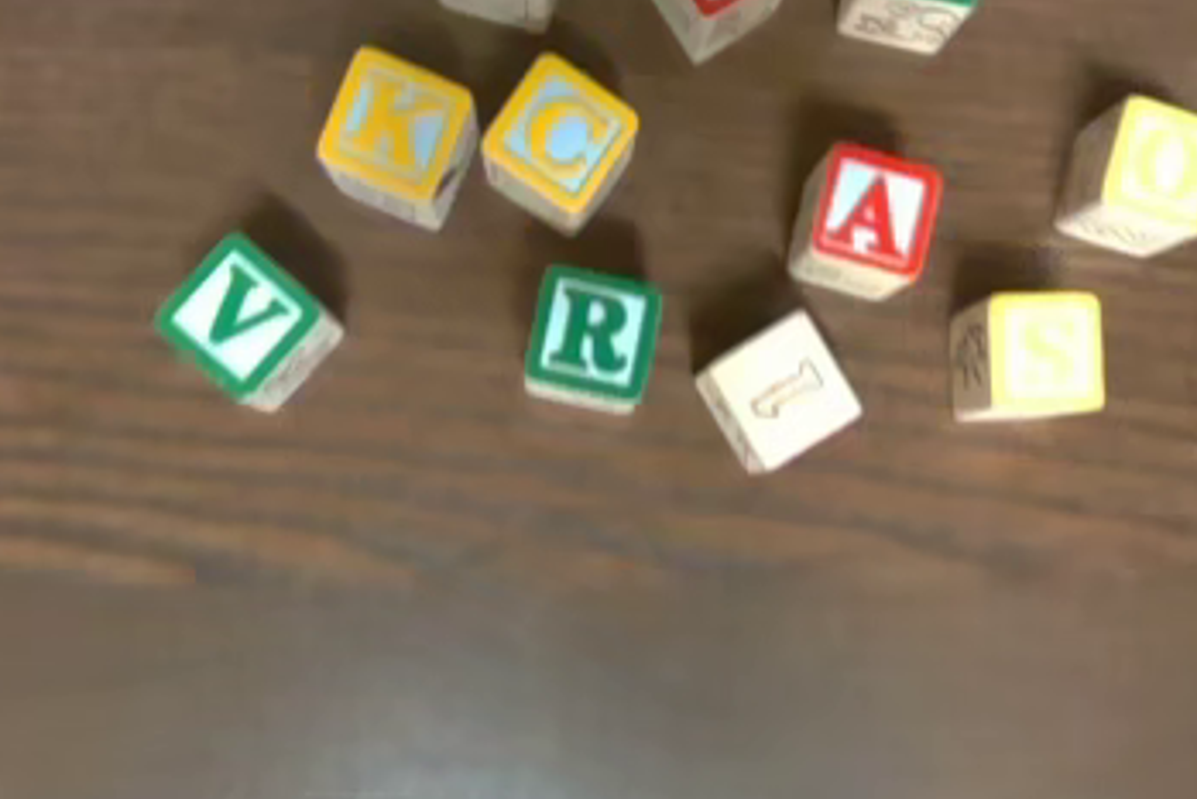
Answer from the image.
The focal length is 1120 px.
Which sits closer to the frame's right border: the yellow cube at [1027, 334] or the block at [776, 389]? the yellow cube
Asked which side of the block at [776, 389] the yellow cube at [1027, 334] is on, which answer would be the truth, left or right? right
